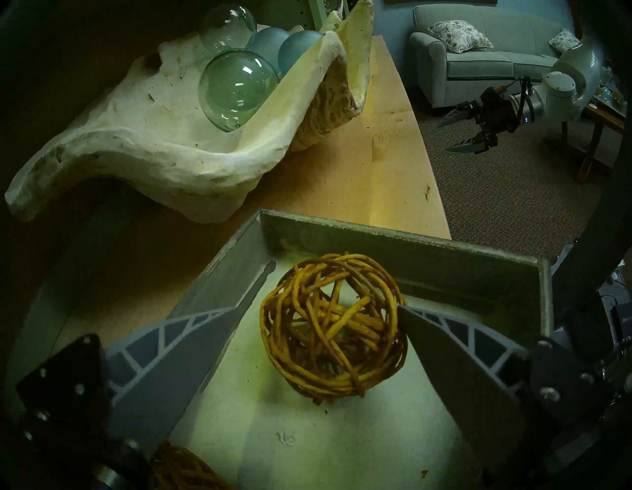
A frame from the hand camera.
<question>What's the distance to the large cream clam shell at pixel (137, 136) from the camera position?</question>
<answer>Around 0.109 meters.</answer>
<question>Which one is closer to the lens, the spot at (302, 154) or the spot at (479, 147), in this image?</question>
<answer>The spot at (302, 154).</answer>
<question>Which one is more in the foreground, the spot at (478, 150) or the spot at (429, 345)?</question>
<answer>The spot at (429, 345).</answer>
